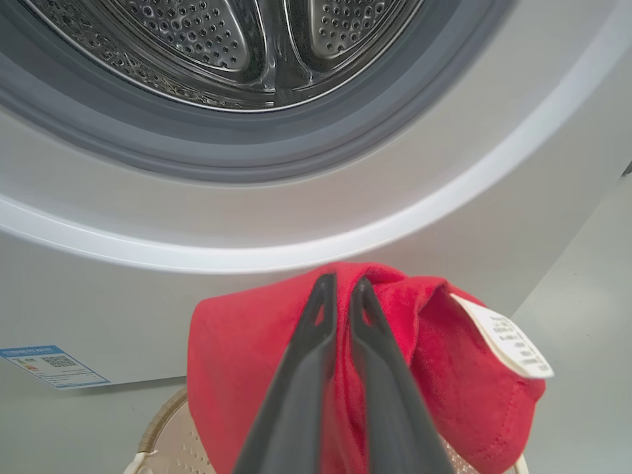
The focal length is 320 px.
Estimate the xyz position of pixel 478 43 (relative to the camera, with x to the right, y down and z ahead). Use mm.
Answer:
(86, -103, 161)

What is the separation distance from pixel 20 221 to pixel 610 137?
0.384 metres

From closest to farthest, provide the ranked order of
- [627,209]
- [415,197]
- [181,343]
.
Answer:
[415,197]
[181,343]
[627,209]

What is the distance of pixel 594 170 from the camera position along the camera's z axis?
209mm

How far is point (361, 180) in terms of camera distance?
0.225 meters

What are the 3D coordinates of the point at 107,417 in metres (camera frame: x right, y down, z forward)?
(-0.235, 0.204, 0.384)

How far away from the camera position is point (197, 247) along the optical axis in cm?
25.6

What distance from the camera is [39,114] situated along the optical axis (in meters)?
0.178

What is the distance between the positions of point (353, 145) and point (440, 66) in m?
0.067

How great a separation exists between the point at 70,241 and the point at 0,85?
0.100 m

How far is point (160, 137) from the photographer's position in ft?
0.647

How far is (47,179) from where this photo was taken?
0.683ft

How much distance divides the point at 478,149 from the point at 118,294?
290mm

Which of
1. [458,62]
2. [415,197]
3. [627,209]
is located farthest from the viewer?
[627,209]

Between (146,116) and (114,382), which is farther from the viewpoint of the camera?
(114,382)

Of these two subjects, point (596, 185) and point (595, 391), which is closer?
point (596, 185)

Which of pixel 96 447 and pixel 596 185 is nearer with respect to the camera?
pixel 596 185

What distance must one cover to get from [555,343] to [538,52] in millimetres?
420

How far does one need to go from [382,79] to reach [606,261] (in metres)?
0.610

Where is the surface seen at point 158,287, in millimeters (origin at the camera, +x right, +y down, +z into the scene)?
(-122, 40, 263)

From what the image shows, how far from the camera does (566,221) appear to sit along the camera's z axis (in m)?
0.249

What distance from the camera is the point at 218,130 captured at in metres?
0.210

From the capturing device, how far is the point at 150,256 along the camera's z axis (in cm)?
24.6
